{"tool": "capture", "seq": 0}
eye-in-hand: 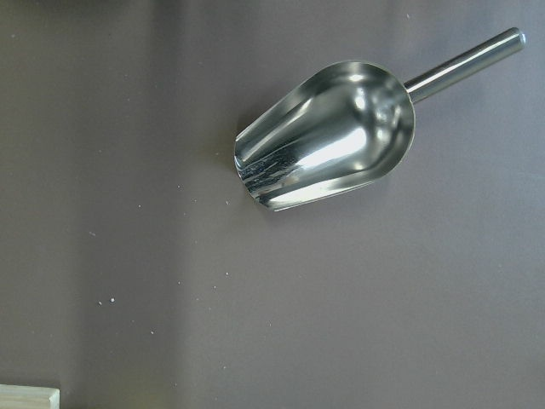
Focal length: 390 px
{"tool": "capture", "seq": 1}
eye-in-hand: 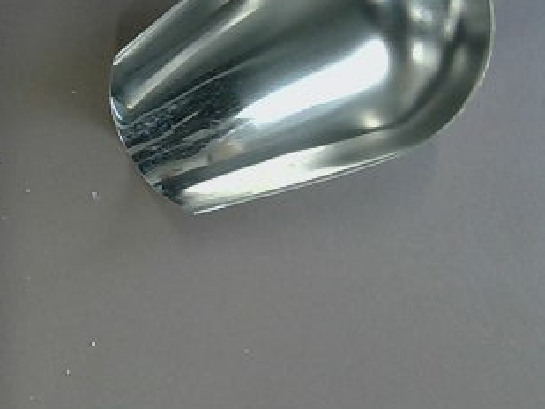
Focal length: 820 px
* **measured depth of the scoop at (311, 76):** 32 centimetres
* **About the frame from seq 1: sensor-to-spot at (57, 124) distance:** 33 centimetres
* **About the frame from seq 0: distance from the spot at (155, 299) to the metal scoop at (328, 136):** 21 centimetres
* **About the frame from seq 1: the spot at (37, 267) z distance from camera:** 33 centimetres
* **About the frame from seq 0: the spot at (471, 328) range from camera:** 37 centimetres
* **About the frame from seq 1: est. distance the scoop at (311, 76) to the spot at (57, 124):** 10 centimetres
